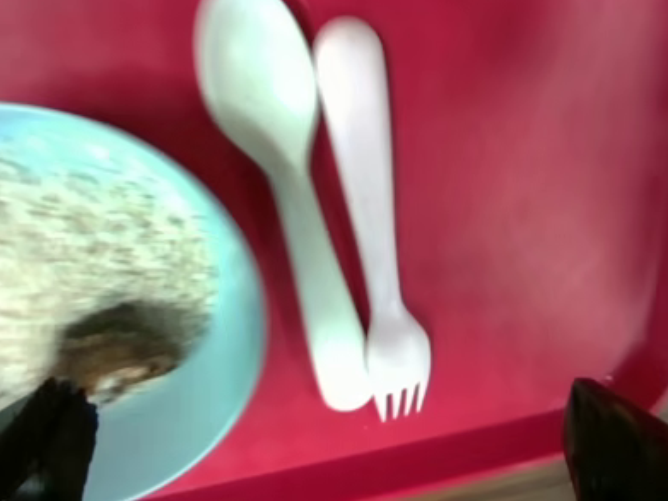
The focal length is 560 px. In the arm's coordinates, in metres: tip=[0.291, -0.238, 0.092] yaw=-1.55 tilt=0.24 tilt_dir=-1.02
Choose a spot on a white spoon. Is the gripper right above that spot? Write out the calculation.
White spoon: at (253, 64)
Going straight down, the gripper lands at: (267, 218)
Gap right in the picture ~ -0.004 m
Gap up in the picture ~ 0.050 m
Picture right, in the arm's axes = (cos(yaw), sin(yaw)) = (cos(-1.55), sin(-1.55)) = (0.021, -1.000)
Picture up, in the arm's axes = (-sin(yaw), cos(yaw)) = (1.000, 0.021)
Move = gap right * picture right + gap up * picture up = -0.004 * (0.021, -1.000) + 0.050 * (1.000, 0.021) = (0.050, 0.005) m
Goal = tip + move = (0.291, -0.238) + (0.050, 0.005) = (0.341, -0.233) m
Distance to move = sqrt(0.050**2 + 0.005**2) = 0.050 m
Lined up (within 0.02 m)? 0.050 >= 0.02, so no
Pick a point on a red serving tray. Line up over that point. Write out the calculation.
Red serving tray: at (569, 19)
Going straight down, the gripper lands at: (267, 218)
Gap right in the picture ~ 0.101 m
Gap up in the picture ~ 0.064 m
Picture right, in the arm's axes = (cos(yaw), sin(yaw)) = (cos(-1.55), sin(-1.55)) = (0.021, -1.000)
Picture up, in the arm's axes = (-sin(yaw), cos(yaw)) = (1.000, 0.021)
Move = gap right * picture right + gap up * picture up = 0.101 * (0.021, -1.000) + 0.064 * (1.000, 0.021) = (0.066, -0.100) m
Goal = tip + move = (0.291, -0.238) + (0.066, -0.100) = (0.357, -0.338) m
Distance to move = sqrt(0.066**2 + (-0.100)**2) = 0.120 m
Lined up already (within 0.02 m)? 0.120 >= 0.02, so no
